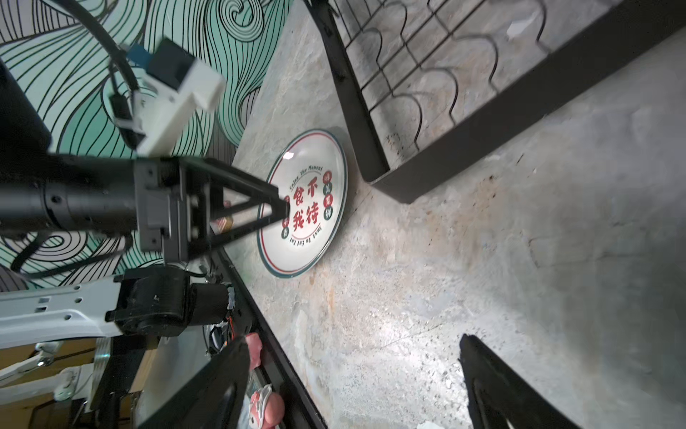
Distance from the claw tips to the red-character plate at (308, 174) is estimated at 30.0 cm.
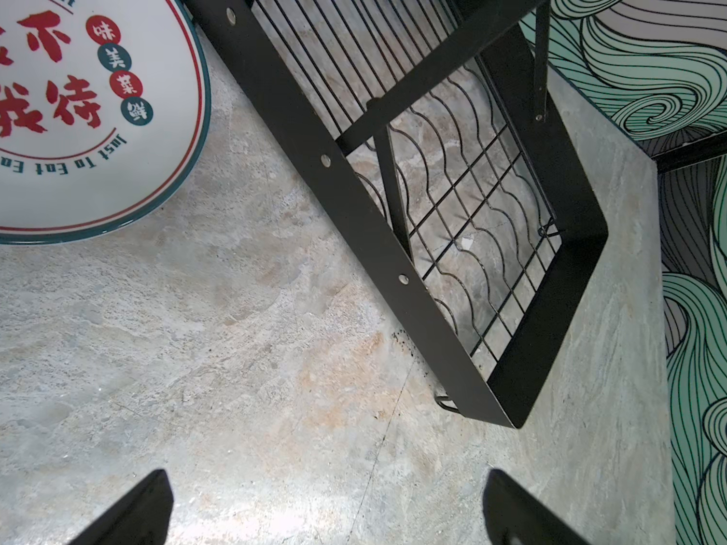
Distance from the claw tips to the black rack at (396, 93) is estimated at 16.4 cm.
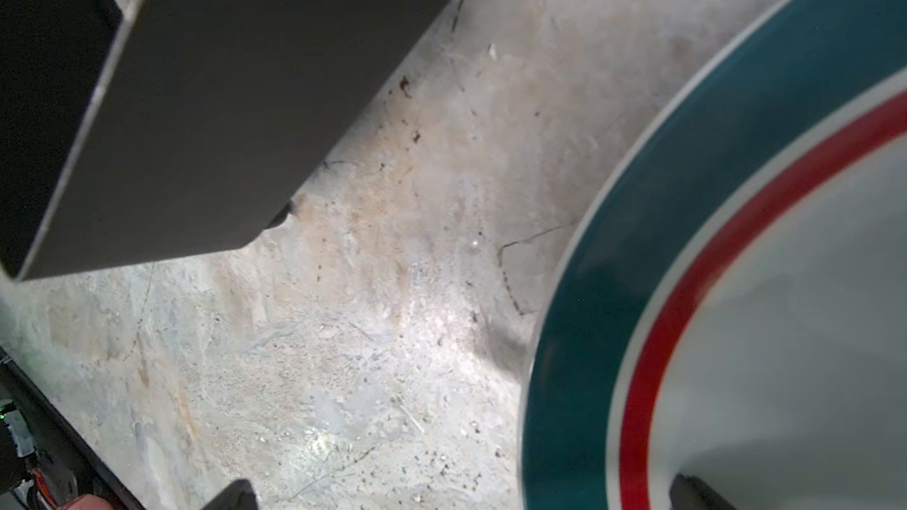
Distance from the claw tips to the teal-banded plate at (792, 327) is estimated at 7.7 cm.
